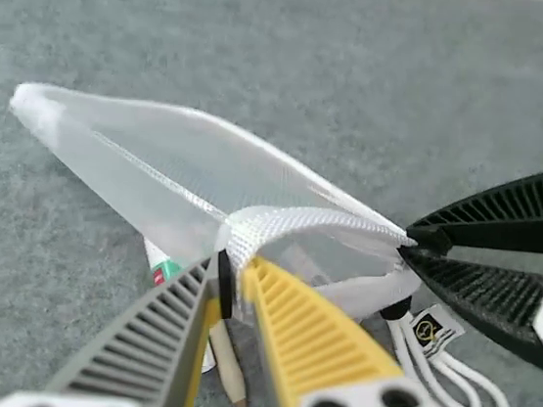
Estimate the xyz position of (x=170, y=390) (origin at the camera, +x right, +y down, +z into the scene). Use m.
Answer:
(-0.018, 0.034, 0.081)

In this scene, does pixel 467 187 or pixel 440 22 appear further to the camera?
pixel 440 22

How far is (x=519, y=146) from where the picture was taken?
41.8 cm

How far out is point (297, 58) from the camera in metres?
0.409

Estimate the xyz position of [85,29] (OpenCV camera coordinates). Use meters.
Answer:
(-0.153, -0.143, 0.357)

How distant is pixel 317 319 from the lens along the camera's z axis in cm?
10.1

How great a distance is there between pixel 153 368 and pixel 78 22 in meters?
0.356

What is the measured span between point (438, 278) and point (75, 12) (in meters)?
0.354

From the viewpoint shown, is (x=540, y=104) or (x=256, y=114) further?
(x=540, y=104)

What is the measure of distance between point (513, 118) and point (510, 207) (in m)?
0.315

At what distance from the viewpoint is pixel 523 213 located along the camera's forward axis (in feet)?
0.548

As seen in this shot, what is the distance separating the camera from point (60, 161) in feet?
0.935

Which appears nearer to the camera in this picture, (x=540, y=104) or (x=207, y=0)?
(x=207, y=0)

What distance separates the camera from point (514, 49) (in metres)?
0.514

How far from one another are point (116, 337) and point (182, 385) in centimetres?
1.7

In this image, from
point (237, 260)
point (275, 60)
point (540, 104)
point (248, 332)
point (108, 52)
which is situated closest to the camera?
point (237, 260)

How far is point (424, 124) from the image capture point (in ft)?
1.317

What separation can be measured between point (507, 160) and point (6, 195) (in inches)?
15.54

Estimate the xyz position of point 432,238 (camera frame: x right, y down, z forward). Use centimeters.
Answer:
(6.6, 1.4, 18.7)

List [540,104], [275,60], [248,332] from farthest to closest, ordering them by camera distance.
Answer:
[540,104] > [275,60] > [248,332]

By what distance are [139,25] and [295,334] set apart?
353 millimetres

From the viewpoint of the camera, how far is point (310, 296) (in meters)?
0.109

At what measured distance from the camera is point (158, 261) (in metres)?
0.249
